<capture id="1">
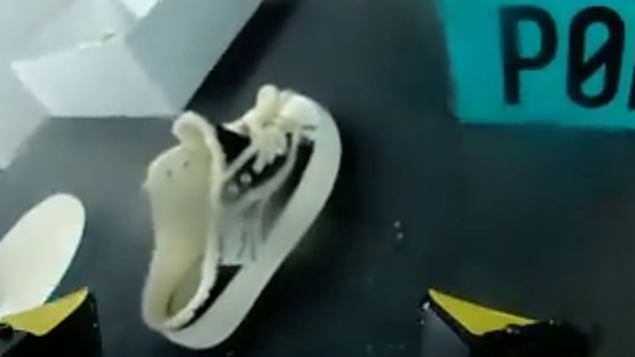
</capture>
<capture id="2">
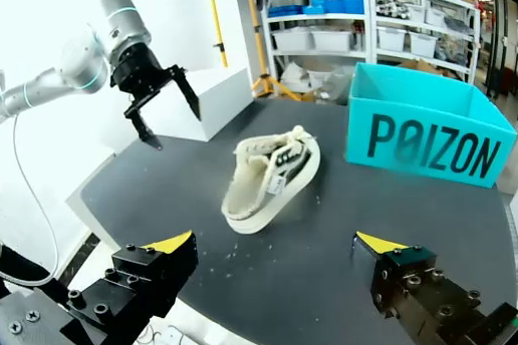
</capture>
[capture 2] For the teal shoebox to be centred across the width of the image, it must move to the left.
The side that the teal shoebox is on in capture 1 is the right.
